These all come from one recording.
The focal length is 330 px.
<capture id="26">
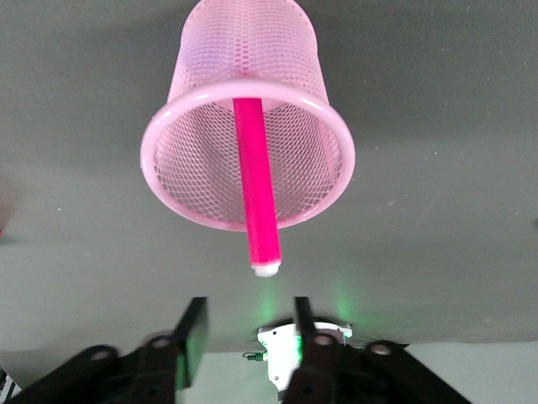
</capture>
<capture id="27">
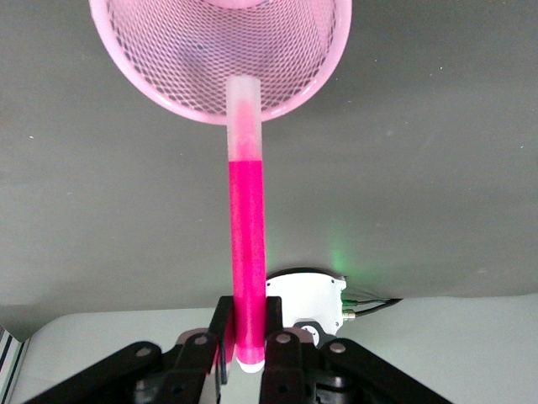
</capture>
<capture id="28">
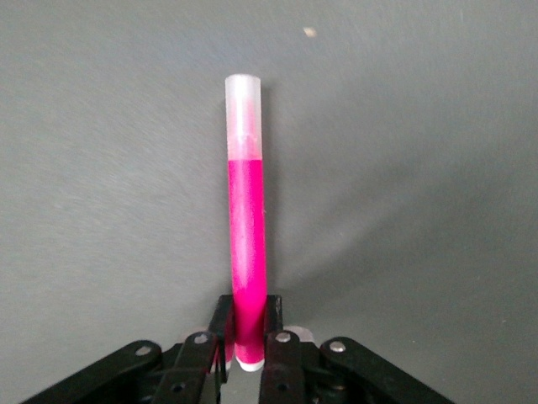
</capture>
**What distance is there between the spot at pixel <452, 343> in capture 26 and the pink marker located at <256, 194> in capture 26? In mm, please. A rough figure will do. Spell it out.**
Eight hundred eighty-eight millimetres

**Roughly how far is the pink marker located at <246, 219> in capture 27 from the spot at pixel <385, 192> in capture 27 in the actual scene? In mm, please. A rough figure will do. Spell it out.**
Two hundred ninety-five millimetres

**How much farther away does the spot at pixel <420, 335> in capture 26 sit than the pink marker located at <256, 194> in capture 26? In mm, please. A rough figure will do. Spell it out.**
Five hundred eighty-nine millimetres

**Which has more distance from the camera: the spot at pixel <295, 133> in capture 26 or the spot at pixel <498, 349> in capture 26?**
The spot at pixel <498, 349> in capture 26

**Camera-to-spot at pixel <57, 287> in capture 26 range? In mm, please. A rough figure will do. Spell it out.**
Four hundred fifty-four millimetres

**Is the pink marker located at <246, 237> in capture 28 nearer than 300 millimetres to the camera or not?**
Yes

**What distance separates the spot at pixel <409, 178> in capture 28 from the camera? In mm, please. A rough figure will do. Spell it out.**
One hundred sixty-two millimetres

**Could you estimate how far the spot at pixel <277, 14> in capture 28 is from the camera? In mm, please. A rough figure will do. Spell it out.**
One hundred fifty-two millimetres

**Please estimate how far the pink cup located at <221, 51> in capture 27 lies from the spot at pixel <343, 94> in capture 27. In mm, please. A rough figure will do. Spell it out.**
One hundred twenty-three millimetres

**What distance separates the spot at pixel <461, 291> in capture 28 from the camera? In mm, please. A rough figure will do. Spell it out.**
One hundred seventy millimetres

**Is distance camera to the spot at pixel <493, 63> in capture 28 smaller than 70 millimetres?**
No

